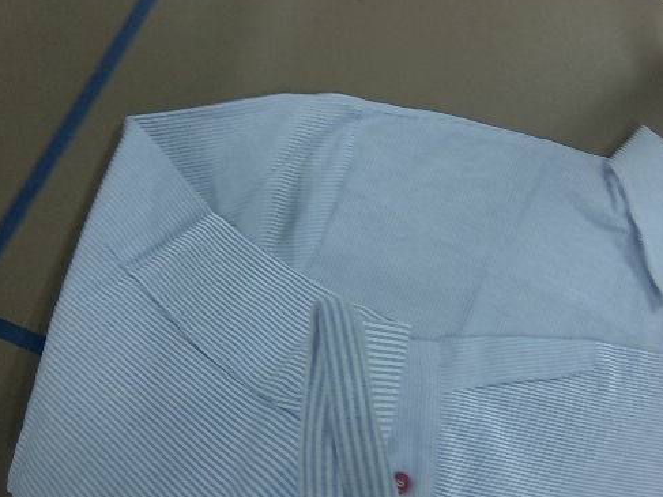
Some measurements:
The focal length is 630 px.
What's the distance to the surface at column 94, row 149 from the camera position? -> ~37.6cm
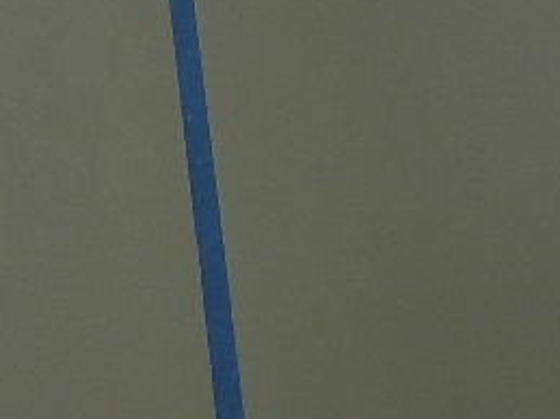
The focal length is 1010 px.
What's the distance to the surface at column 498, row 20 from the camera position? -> ~40.6cm
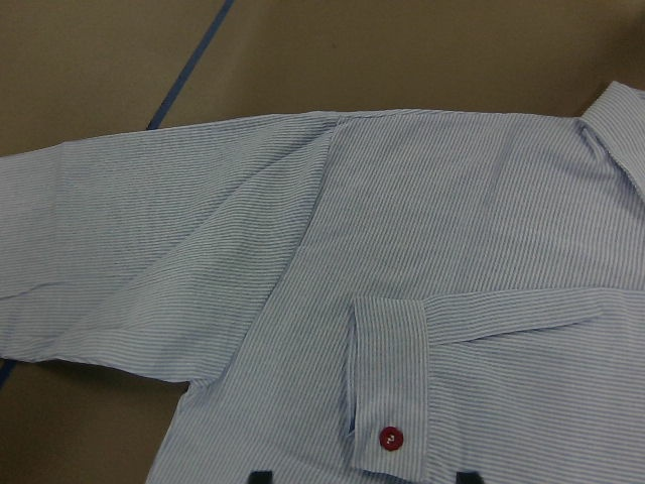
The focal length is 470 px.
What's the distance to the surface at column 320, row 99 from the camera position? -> ~38.2cm
